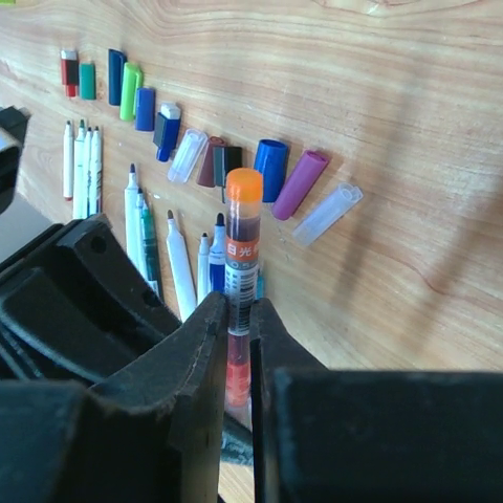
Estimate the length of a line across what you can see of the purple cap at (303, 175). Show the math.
Real size ≈ 4.1 cm
Endpoints: (276, 217), (319, 153)
Apparent size = √((319 - 276)² + (217 - 153)²) = 77 px
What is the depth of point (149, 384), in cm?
7.6
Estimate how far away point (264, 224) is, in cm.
26.0
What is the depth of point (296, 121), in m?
0.229
